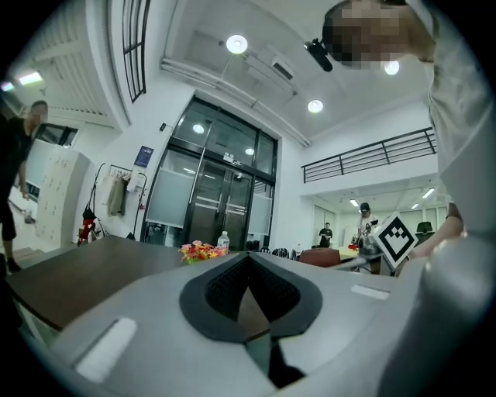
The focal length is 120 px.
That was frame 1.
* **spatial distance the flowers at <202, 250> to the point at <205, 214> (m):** 2.6
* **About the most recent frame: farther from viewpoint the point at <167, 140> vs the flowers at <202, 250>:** point at <167, 140>
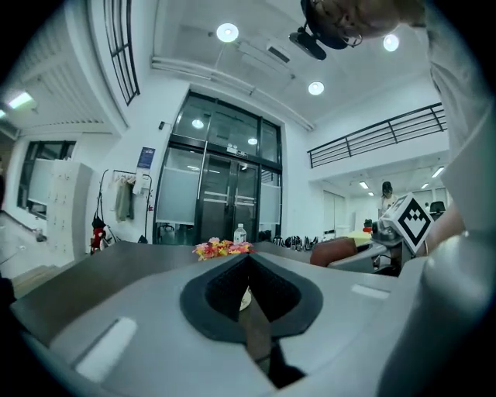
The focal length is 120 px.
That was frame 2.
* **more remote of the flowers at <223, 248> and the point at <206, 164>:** point at <206, 164>
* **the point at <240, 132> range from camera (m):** 3.4
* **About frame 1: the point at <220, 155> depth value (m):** 3.0
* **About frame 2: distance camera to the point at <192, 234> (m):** 2.4
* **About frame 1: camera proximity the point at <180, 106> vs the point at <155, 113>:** point at <155, 113>
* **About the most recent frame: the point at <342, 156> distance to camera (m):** 3.1
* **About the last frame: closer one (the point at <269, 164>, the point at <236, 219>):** point at <236, 219>
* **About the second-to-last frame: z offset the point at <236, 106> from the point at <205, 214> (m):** 0.5
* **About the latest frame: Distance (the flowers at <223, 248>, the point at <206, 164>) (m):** 2.8
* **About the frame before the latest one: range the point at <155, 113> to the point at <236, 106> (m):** 2.4
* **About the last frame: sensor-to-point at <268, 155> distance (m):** 3.8
